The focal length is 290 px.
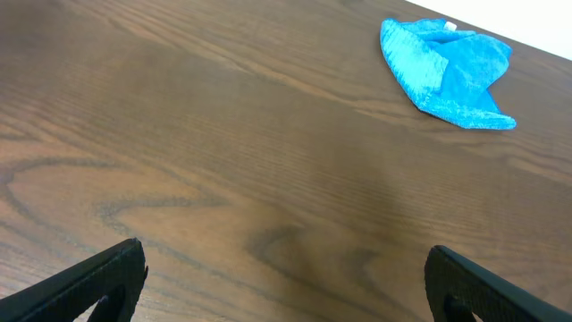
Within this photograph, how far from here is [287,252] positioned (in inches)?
10.70

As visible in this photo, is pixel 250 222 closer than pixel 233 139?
Yes

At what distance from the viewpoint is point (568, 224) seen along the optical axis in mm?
360

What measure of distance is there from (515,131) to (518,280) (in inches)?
9.22

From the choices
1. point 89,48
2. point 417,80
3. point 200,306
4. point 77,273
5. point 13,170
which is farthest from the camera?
point 417,80

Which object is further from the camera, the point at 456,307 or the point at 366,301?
the point at 366,301

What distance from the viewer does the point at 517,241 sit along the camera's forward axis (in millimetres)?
331

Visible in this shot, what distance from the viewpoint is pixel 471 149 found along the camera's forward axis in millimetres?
393

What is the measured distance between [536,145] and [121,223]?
21.77 inches

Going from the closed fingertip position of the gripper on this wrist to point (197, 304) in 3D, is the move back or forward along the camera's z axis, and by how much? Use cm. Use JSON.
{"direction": "forward", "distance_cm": 14.1}

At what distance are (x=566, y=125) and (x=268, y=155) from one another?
0.498 meters

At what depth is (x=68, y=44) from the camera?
344mm

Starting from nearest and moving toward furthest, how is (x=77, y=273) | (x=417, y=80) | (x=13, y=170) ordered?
(x=77, y=273) < (x=13, y=170) < (x=417, y=80)

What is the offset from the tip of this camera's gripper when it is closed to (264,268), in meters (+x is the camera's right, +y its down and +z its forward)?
(-0.017, 0.063, 0.165)

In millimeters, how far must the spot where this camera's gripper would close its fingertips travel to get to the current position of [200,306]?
177

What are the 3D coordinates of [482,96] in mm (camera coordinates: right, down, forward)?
(304, -97, 439)

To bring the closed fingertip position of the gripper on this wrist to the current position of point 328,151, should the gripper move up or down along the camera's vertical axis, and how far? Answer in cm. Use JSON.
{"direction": "up", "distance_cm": 4.4}

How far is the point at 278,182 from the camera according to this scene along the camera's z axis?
30.7 cm

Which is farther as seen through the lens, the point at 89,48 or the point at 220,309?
the point at 89,48

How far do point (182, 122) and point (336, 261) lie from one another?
8.60 inches

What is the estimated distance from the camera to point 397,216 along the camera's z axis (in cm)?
31.5

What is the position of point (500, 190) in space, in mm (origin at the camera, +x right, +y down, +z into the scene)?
(276, 40, 365)

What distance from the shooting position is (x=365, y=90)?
411 millimetres

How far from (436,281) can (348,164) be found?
25.2cm

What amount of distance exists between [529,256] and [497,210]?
0.184 ft

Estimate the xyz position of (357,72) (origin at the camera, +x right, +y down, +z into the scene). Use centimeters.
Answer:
(11.0, -12.8, 42.7)

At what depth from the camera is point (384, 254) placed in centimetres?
29.1
